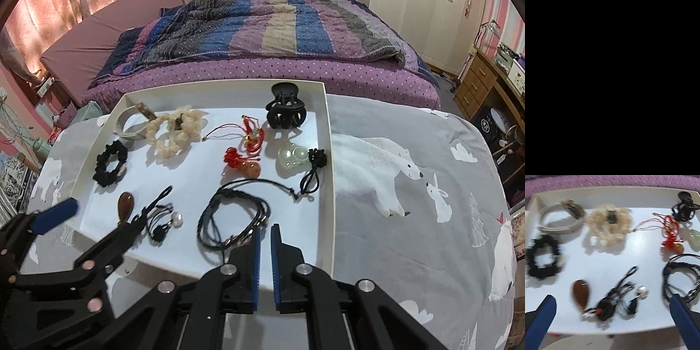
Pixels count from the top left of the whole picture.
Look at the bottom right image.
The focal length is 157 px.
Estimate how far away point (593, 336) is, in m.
0.169
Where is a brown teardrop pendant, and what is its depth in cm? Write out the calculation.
Location: (581, 293)
Opposite edges: (580, 279), (581, 311)
Apparent size = √((581 - 580)² + (311 - 279)²) = 32 px
True size ≈ 4.0 cm
Depth = focal length × true size / apparent size = 157 × 4.0 / 32 = 19.6 cm
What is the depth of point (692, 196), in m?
0.276
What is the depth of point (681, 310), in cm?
9.1
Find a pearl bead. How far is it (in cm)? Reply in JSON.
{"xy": [642, 291], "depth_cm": 19.8}
